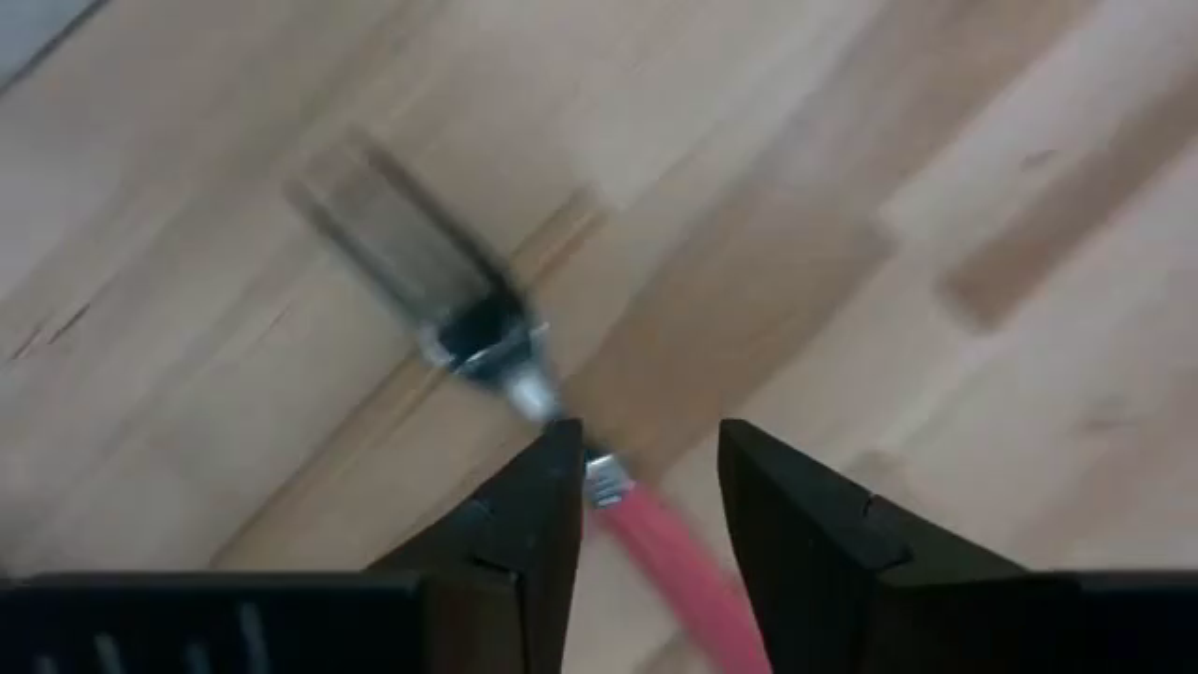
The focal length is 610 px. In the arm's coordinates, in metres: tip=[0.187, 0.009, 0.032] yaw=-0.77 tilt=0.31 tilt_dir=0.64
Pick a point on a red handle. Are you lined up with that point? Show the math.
Red handle: pixel (654, 551)
Spot straight below the gripper: (633, 407)
Error right in the picture ~ 0.005 m
Error up in the picture ~ -0.038 m
Picture right, in the arm's axes = (cos(yaw), sin(yaw)) = (cos(-0.77), sin(-0.77)) = (0.718, -0.696)
Picture up, in the arm's axes = (-sin(yaw), cos(yaw)) = (0.696, 0.718)
Move = error right * picture right + error up * picture up = 0.005 * (0.718, -0.696) + (-0.038) * (0.696, 0.718) = (-0.023, -0.031) m
Target = tip + move = (0.187, 0.009) + (-0.023, -0.031) = (0.164, -0.022) m
Length of the move = sqrt((-0.023)**2 + (-0.031)**2) = 0.039 m
Lined up (within 0.02 m)? 0.039 >= 0.02, so no
